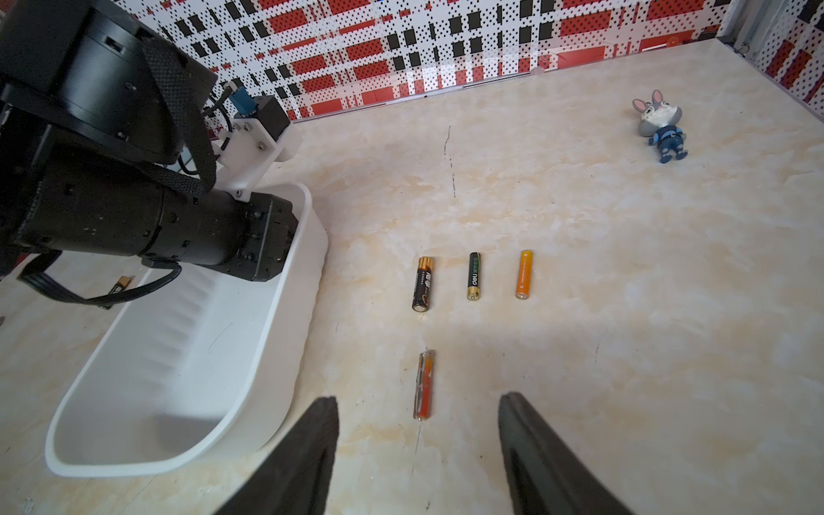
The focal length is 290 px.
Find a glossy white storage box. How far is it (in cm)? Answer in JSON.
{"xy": [181, 390], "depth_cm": 27.3}
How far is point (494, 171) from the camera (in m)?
0.35
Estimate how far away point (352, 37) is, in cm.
50.4
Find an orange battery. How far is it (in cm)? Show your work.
Location: (525, 272)
Edge pixels: (521, 299), (527, 250)
Apparent size = sqrt((527 - 521)^2 + (299 - 250)^2) = 49 px
True size ≈ 4.4 cm
Depth = focal length * true size / apparent size = 290 * 4.4 / 49 = 26.0 cm
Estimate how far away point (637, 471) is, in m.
0.17
